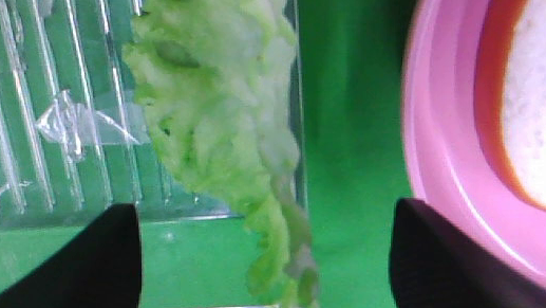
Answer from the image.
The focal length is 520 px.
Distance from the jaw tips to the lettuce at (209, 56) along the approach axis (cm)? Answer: 6.7 centimeters
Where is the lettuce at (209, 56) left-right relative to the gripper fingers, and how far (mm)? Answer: Left by 17 millimeters
